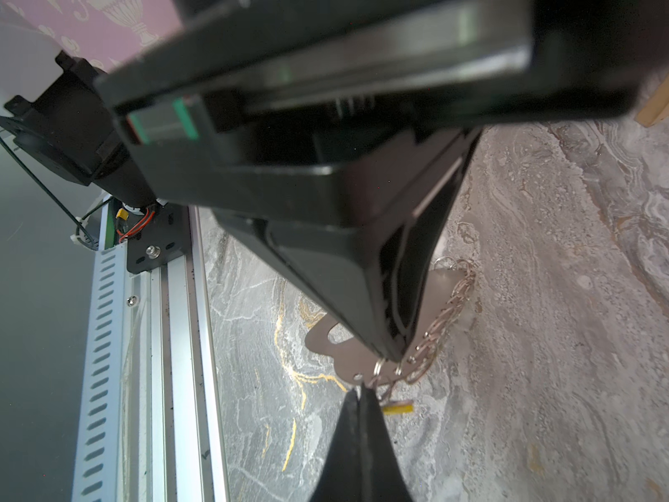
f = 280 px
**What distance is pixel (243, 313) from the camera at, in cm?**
28 cm.

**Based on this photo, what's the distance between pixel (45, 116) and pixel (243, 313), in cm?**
21 cm.

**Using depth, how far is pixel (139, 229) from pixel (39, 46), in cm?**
17 cm.

